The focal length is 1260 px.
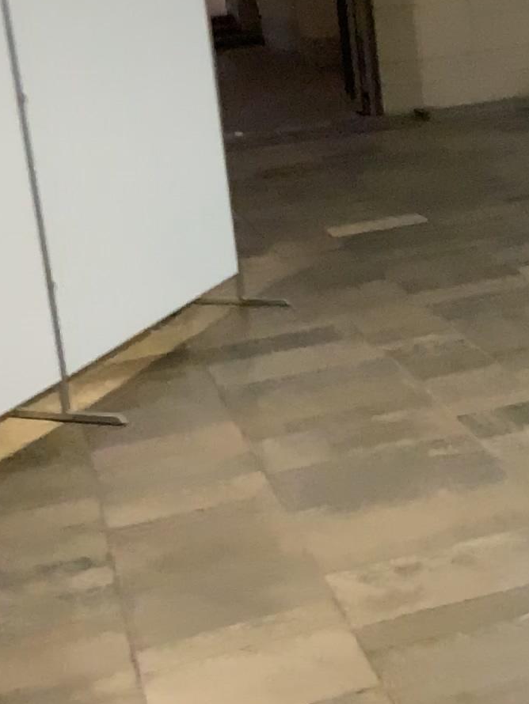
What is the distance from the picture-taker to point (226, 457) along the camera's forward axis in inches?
146

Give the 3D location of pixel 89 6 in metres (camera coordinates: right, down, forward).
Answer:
(-0.59, -1.15, 4.16)

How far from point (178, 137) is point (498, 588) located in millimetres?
2481

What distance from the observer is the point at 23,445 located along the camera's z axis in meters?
3.97

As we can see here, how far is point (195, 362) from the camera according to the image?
4.49 meters

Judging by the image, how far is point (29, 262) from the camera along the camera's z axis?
13.0 ft

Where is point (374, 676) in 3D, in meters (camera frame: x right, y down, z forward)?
(0.22, 0.64, 2.58)

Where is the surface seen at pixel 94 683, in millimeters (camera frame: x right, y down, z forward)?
(-344, 674, 2693)

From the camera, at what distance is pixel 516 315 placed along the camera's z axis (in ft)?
14.9

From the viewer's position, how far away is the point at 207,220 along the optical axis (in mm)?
4965

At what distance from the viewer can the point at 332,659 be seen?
2.65 meters

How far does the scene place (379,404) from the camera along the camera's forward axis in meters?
3.92

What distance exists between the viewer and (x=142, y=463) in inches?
147
